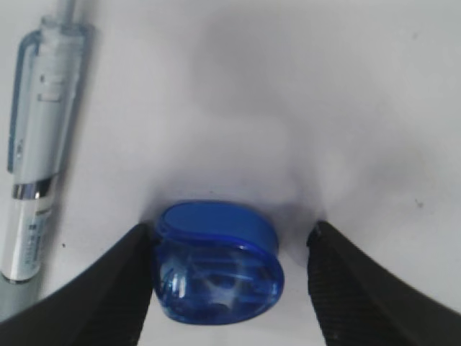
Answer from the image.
* **the blue pencil sharpener grasp width:** 3.6 centimeters
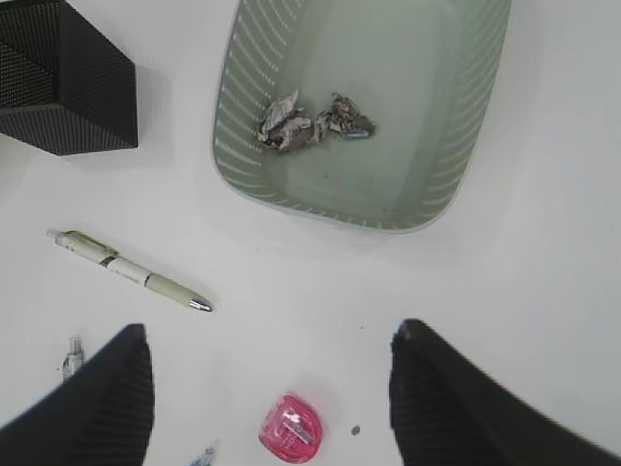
* **the pink sharpener grasp width:** 4.2 centimeters
